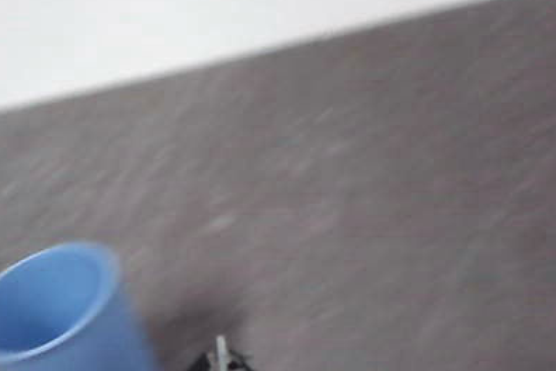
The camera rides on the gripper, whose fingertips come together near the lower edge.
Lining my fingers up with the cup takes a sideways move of 9.8 cm to the left.
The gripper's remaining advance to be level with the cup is 21.3 cm.
